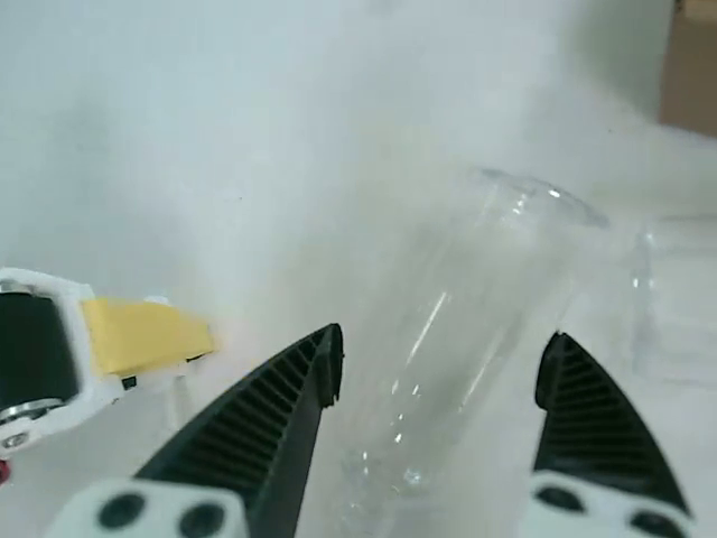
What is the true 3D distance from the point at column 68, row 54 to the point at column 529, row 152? 29.4 centimeters.
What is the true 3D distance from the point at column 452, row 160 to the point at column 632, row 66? 7.0 centimeters.
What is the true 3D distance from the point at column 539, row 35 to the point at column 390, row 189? 8.1 centimeters.
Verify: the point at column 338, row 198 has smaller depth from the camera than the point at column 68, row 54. Yep.
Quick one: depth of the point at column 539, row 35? 19.3 centimeters.
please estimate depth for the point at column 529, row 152 18.6 centimeters.
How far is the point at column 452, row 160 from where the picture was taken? 19.8 centimeters.
